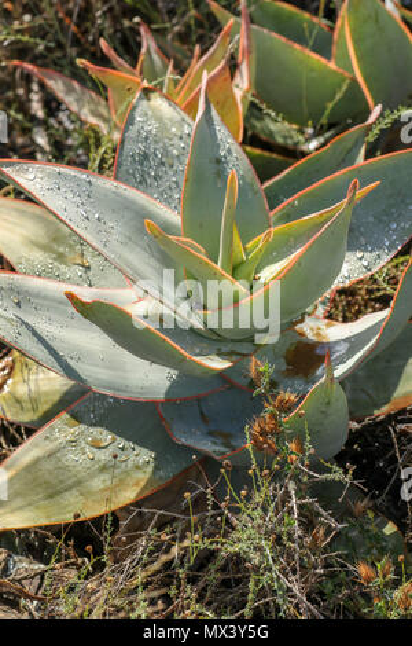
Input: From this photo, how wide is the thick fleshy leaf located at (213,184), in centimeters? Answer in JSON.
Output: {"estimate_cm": 9}
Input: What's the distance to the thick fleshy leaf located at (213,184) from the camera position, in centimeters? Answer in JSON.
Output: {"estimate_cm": 129}
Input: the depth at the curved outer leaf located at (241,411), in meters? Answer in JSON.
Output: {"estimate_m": 1.29}
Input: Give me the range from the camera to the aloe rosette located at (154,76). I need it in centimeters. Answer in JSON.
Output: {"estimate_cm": 162}
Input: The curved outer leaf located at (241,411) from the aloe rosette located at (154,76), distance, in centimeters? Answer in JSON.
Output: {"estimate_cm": 60}
